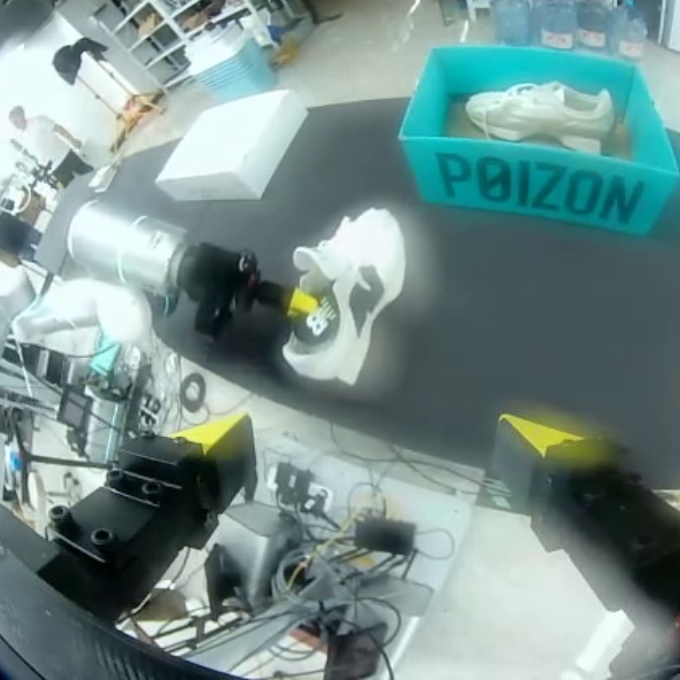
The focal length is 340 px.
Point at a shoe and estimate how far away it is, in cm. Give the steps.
Location: (369, 244)
Opposite edges: (337, 378), (354, 219)
Size in pixels = √((354 - 337)² + (378 - 219)²) = 160 px
Actual size ≈ 24.2 cm
Depth = focal length × actual size / size in pixels = 340 × 24.2 / 160 = 51.4 cm
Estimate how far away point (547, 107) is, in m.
0.46
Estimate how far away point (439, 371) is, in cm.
47.1
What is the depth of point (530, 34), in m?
1.62
